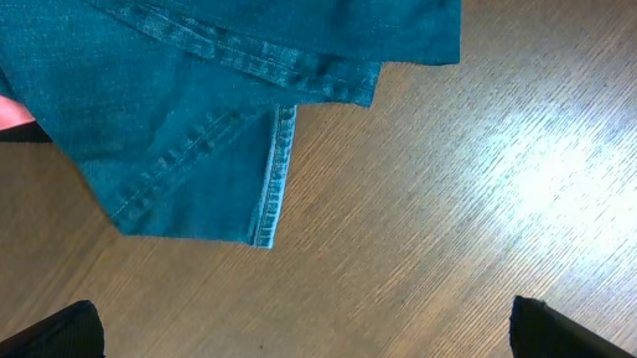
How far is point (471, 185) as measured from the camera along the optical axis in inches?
11.88

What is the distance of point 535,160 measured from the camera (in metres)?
0.301

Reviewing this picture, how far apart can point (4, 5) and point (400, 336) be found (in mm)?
328

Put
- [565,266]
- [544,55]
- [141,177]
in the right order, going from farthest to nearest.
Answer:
[565,266]
[544,55]
[141,177]

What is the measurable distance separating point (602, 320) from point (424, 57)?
0.253 m

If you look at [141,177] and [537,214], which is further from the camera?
[537,214]

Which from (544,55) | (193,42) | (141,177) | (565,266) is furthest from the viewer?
(565,266)

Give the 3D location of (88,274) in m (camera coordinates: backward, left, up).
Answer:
(-0.295, 0.175, -0.073)

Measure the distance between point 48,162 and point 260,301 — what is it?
0.187 metres

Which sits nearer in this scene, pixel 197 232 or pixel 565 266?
pixel 197 232

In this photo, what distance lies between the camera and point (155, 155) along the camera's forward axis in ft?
0.859

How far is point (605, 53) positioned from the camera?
0.291 m

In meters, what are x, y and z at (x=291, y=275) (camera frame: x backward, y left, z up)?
(-0.306, 0.021, -0.073)

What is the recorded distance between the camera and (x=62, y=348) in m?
0.076

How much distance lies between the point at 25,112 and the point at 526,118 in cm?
33.2

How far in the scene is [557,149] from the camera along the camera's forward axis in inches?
11.84

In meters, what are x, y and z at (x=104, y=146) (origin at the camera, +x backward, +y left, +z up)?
(-0.237, 0.131, 0.020)

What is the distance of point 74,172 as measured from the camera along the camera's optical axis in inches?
11.05

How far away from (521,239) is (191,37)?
27.1 cm

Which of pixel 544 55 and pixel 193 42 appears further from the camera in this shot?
pixel 544 55

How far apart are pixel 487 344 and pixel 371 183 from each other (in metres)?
0.162

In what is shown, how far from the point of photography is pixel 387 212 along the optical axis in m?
0.301

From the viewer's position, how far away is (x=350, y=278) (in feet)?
1.014
